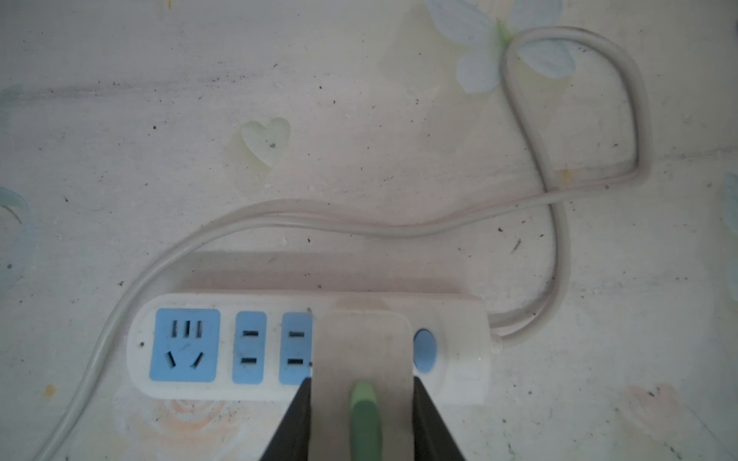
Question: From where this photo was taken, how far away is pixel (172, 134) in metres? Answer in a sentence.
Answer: That's 0.183 metres.

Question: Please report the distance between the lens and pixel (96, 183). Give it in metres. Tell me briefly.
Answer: Approximately 0.177 metres.

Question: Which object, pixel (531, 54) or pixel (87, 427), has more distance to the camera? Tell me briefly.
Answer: pixel (531, 54)

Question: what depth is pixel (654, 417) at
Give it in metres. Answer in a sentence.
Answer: The camera is 0.167 metres from pixel (654, 417).

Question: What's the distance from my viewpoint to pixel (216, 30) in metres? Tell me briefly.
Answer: Looks like 0.194 metres.

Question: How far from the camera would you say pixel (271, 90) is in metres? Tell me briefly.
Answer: Estimated at 0.189 metres.

